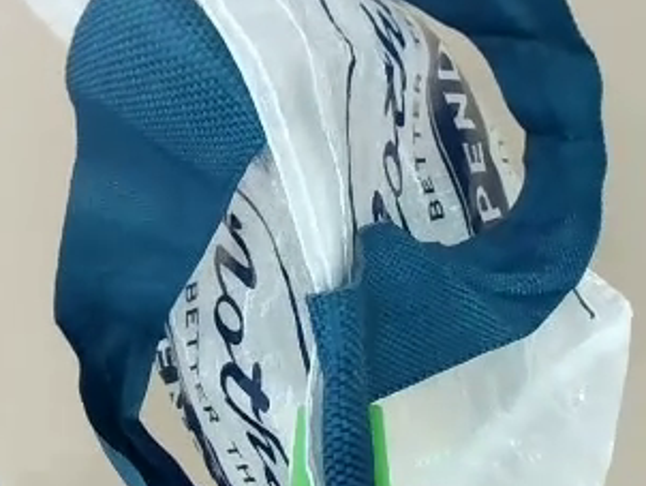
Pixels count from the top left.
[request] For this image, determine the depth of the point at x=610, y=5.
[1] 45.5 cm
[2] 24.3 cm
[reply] [1] 45.5 cm
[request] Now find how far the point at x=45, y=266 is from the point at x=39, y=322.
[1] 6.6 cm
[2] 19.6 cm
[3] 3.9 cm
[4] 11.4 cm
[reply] [3] 3.9 cm
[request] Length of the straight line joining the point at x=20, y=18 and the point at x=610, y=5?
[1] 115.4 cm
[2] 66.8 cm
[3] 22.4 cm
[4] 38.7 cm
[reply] [4] 38.7 cm
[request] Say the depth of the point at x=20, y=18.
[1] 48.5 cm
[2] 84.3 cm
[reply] [1] 48.5 cm
